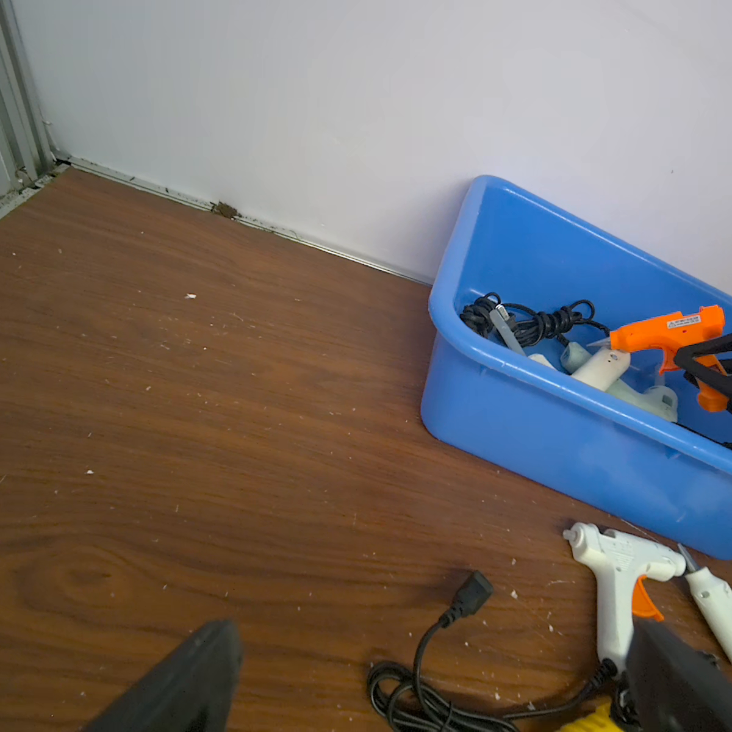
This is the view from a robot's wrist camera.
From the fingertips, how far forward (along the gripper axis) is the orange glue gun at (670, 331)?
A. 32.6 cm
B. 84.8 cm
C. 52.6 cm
A. 32.6 cm
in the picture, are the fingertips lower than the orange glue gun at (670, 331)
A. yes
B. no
A. yes
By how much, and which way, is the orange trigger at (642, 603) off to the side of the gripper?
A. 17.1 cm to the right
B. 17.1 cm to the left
A. 17.1 cm to the right
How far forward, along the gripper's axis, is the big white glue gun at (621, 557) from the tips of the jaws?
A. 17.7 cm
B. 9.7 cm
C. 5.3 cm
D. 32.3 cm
A. 17.7 cm
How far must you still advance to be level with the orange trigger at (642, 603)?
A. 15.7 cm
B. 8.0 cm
A. 15.7 cm
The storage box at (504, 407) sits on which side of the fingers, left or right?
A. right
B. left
A. right
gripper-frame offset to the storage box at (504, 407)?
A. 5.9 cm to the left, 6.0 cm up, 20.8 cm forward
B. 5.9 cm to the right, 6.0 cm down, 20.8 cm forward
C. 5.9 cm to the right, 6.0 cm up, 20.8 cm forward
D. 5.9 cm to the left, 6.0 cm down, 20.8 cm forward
B. 5.9 cm to the right, 6.0 cm down, 20.8 cm forward
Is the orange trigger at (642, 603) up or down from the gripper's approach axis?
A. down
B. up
A. down
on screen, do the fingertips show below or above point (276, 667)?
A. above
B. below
A. above
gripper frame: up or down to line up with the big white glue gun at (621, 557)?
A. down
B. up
A. down
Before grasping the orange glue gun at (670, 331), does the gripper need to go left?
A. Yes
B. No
B. No
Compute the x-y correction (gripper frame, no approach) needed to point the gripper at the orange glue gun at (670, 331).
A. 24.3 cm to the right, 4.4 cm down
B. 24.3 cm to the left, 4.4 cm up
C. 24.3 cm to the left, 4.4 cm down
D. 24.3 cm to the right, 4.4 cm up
A. 24.3 cm to the right, 4.4 cm down
